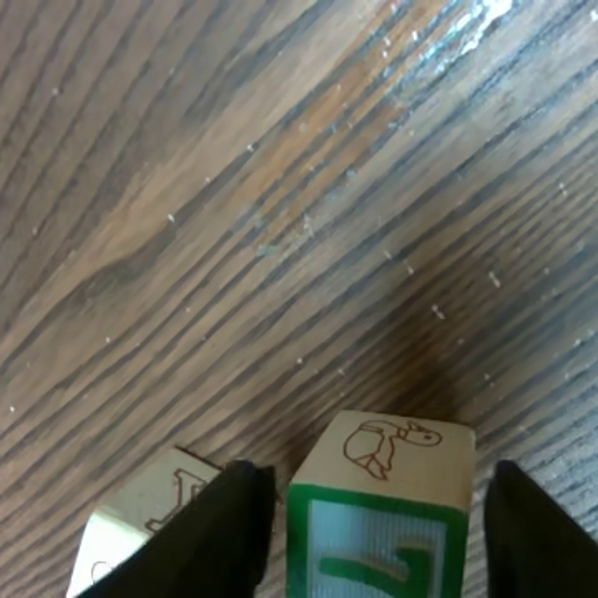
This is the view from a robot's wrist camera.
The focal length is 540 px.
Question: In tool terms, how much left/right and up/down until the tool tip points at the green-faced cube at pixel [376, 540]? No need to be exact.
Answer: Jog 3 mm to the right and 1 mm down.

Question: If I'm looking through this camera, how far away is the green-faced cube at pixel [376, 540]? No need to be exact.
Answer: About 87 mm from the camera.

